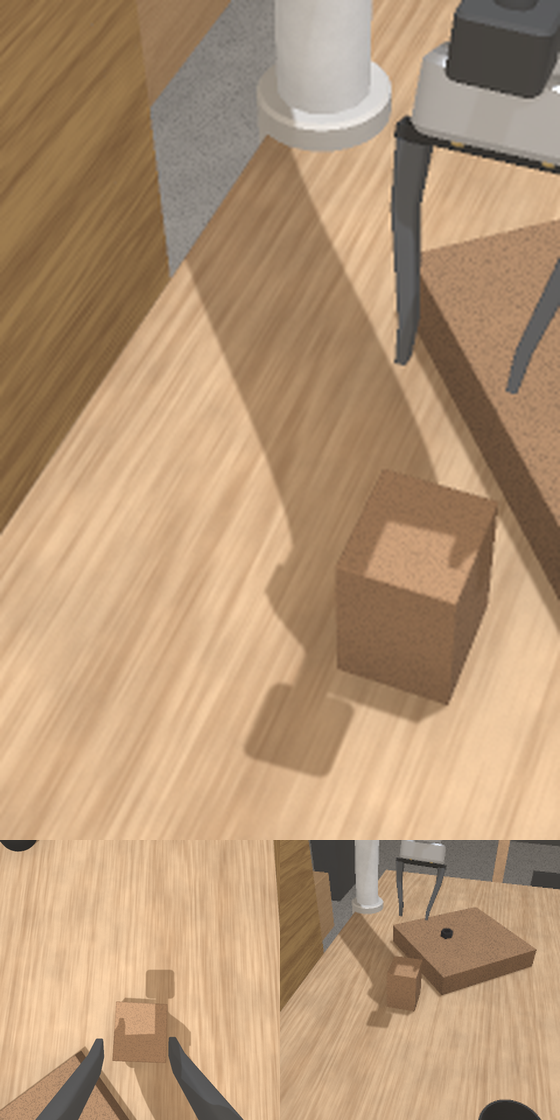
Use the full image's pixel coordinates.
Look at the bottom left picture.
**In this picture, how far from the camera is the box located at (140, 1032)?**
The camera is 24.7 centimetres from the box located at (140, 1032).

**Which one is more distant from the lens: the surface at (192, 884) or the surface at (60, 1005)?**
The more distant is the surface at (192, 884).

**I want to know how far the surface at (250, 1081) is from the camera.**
Maybe 32.8 centimetres.

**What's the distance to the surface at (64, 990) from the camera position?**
Its depth is about 33.0 centimetres.

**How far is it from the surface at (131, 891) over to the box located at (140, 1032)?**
About 22.8 centimetres.

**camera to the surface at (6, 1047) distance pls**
Approximately 31.0 centimetres.

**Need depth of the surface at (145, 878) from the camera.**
I'd estimate 37.3 centimetres.

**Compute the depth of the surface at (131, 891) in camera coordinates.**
It's 36.7 centimetres away.

